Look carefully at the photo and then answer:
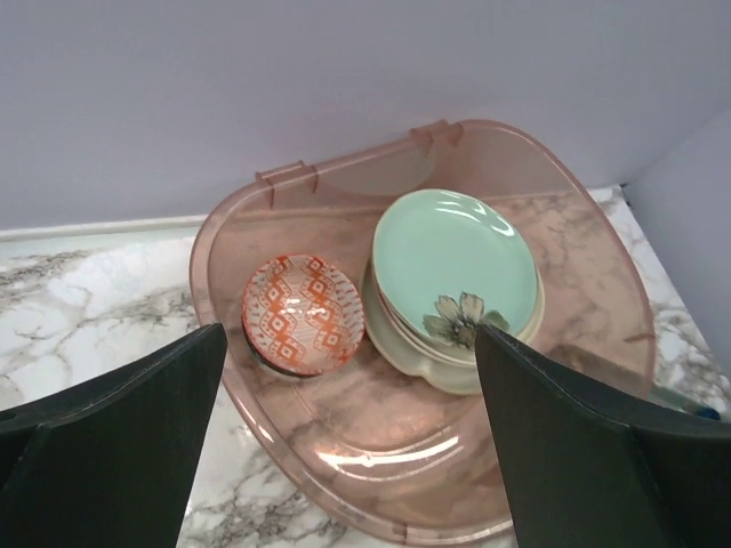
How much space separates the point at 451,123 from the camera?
0.478m

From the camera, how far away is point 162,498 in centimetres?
10.5

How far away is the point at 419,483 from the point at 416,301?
188 mm

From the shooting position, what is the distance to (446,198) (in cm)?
52.7

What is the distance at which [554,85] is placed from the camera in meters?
0.478

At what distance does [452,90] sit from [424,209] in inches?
5.16

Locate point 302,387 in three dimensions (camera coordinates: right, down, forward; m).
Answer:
(-0.069, 0.113, 0.466)

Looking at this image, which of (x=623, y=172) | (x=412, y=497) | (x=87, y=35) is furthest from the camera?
(x=623, y=172)

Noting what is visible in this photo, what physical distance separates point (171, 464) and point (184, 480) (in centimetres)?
1.1

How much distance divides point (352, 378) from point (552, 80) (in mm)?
384

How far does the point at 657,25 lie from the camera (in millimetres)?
436

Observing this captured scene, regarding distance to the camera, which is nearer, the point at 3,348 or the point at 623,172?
the point at 3,348

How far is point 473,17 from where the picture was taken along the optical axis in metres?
0.368

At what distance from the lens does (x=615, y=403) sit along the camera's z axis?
81 mm

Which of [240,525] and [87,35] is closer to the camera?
[87,35]

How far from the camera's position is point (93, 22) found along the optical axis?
0.288 meters

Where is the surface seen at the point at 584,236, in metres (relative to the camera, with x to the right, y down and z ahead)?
(0.331, -0.065, 0.684)

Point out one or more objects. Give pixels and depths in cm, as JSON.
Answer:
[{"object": "mint plate", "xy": [455, 254], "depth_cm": 50.8}, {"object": "red bowl", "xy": [303, 314], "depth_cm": 45.9}, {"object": "bin", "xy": [343, 171], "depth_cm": 41.1}]
